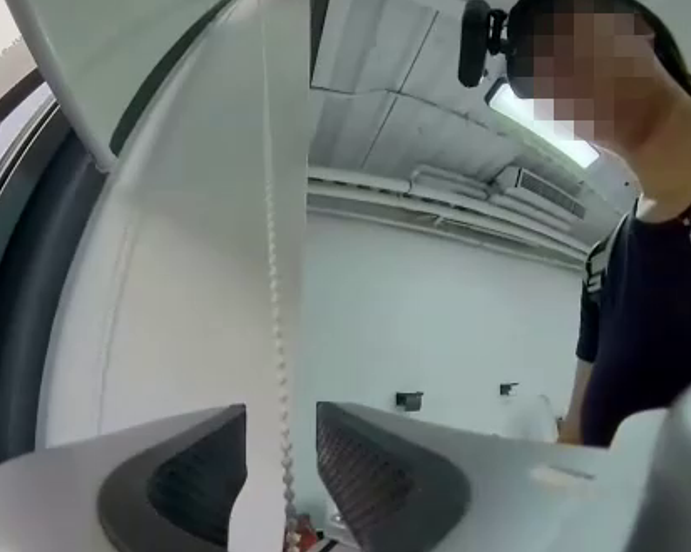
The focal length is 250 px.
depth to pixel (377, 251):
86.3 in
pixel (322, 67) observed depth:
45.1 in
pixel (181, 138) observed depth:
9.4 in
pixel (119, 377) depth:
5.7 in
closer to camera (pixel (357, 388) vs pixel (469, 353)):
pixel (357, 388)
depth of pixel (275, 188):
9.7 in
